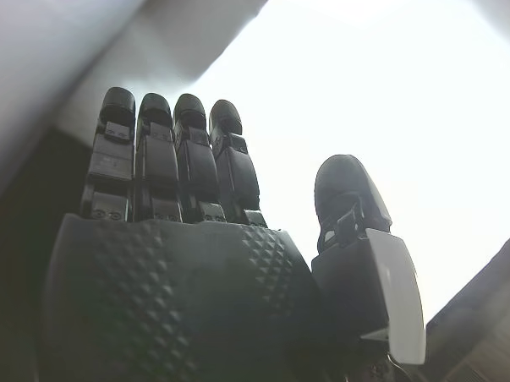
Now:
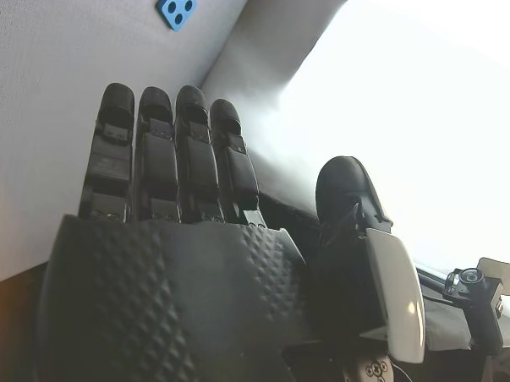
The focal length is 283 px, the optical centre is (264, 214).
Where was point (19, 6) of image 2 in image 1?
out of view
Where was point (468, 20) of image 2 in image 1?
[358, 62]
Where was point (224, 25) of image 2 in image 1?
[129, 6]
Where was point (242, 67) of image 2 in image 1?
[146, 56]
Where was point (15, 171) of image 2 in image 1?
out of view
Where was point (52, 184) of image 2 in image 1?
out of view
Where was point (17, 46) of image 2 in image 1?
out of view
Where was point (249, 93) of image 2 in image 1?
[152, 86]
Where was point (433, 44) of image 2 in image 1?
[329, 76]
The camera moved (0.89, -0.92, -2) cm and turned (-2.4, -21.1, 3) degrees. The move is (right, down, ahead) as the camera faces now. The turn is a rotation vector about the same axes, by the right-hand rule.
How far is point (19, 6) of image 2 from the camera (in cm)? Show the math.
Same point in image 1: out of view, so can't triangulate
Depth by eye ≈ 23.6 cm
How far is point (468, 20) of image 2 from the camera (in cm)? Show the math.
Same point in image 1: (358, 62)
Lens distortion: too large to triangulate
Depth by eye ≈ 47.9 cm
